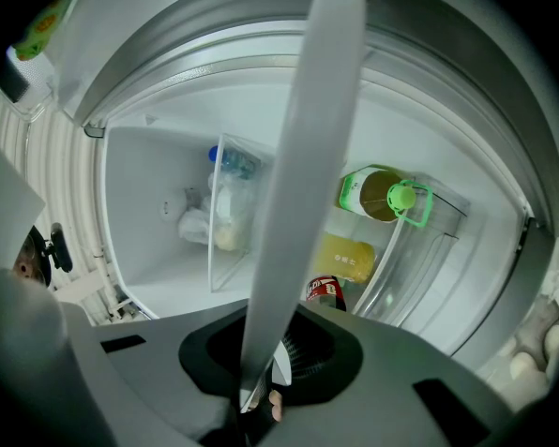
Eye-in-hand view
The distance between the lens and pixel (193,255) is 50.3 centimeters.
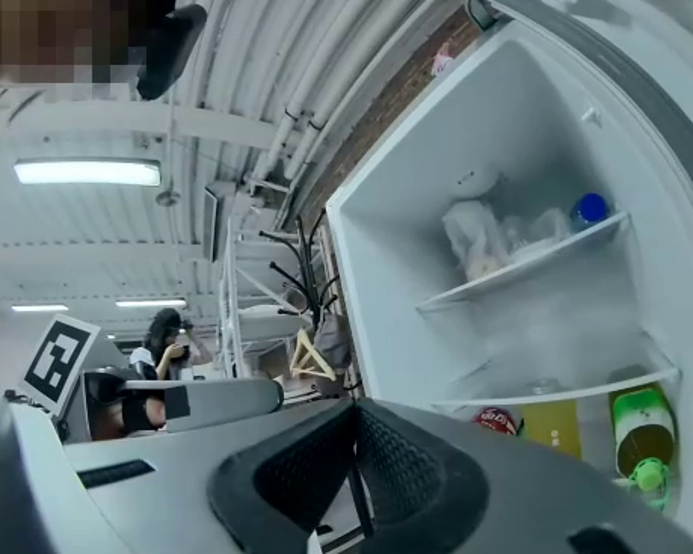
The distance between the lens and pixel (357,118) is 137.7 centimeters.
